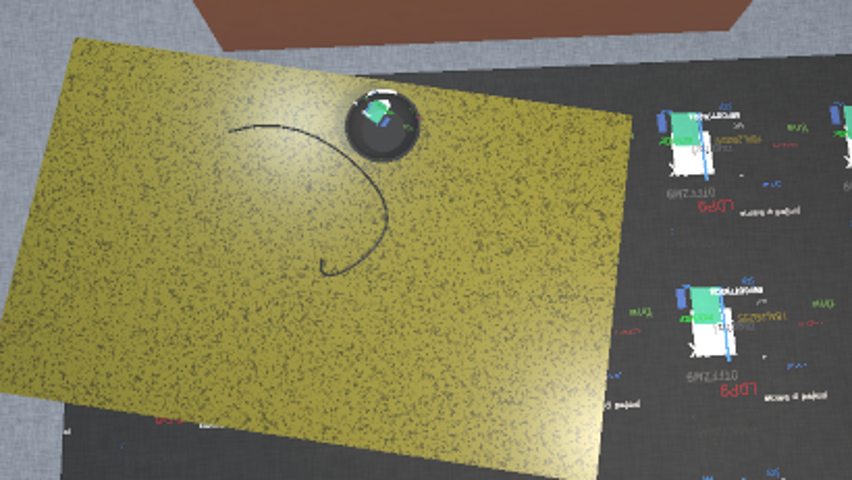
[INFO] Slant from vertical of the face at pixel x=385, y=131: 90°
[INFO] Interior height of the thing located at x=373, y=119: 21 millimetres
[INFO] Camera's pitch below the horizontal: 81°
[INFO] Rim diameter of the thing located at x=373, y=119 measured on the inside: 82 millimetres
